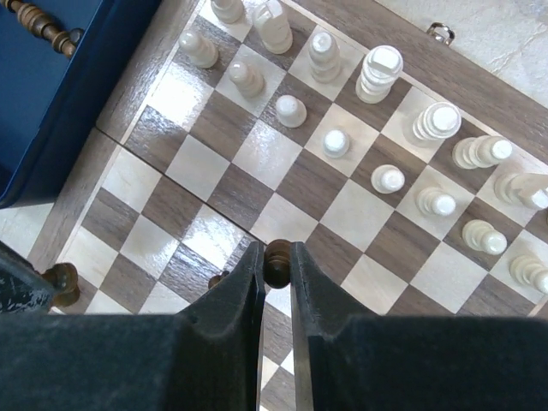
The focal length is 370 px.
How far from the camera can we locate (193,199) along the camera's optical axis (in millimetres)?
222

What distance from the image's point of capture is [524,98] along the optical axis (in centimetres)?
18.8

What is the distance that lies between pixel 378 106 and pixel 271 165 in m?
0.067

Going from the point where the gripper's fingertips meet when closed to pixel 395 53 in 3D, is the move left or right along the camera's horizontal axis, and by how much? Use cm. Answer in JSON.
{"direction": "right", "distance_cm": 4.6}

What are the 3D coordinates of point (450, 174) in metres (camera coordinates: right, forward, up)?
(0.095, 0.197, 0.017)

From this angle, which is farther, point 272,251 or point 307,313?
point 272,251

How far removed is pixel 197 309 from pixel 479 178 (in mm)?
174

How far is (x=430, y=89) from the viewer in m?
0.195

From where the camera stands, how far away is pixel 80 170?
0.234 m

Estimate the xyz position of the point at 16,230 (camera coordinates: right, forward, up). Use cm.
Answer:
(-18.9, 27.5, -1.9)

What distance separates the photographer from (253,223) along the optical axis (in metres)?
0.218

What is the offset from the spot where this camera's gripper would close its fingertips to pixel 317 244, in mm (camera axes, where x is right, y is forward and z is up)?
(23, 63, -5)

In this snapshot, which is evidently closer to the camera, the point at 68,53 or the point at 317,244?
the point at 317,244

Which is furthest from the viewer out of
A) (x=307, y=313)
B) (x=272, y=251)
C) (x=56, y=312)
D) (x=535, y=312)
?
(x=56, y=312)

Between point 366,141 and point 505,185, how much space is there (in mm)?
74

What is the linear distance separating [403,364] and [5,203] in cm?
24.0

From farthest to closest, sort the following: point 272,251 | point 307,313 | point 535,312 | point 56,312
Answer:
point 56,312
point 535,312
point 272,251
point 307,313

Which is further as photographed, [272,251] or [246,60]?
[246,60]

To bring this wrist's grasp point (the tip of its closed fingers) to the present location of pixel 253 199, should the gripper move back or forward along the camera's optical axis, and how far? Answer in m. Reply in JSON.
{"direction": "forward", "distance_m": 0.067}

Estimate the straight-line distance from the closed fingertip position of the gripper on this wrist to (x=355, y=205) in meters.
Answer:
0.075

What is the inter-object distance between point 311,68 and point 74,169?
15.7cm

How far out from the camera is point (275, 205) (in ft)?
0.704

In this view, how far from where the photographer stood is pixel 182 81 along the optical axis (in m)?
0.217

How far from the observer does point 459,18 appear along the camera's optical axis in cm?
21.1

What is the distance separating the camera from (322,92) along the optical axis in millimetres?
205

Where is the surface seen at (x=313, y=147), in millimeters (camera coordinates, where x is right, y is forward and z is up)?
(22, 208, 32)

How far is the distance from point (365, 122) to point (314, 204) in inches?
2.06
